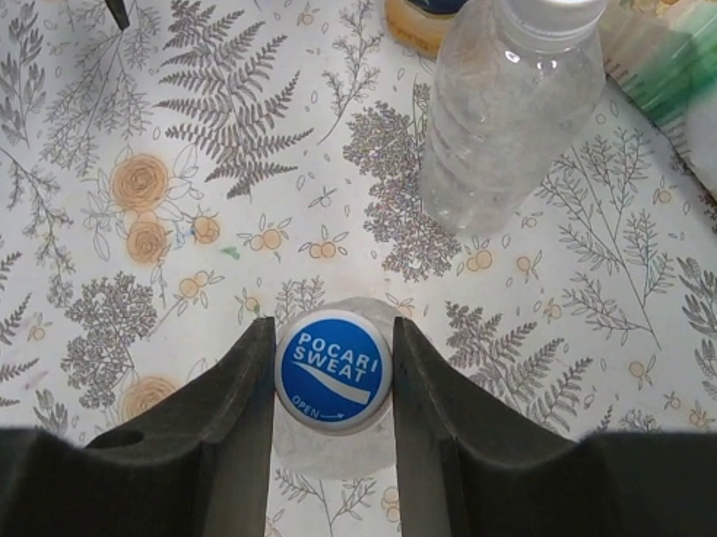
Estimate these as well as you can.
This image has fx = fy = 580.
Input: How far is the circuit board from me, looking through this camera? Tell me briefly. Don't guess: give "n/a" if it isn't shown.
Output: n/a
Input: Give me the range from the camera to the surface at (67, 10). Tell me briefly.
Output: Around 40.1cm.
Input: Estimate the true distance between the blue cap at (330, 368) and the surface at (215, 311). Tell me briefly. Don't guess: give "n/a" if it isn't shown.
Output: It's about 23.9cm.
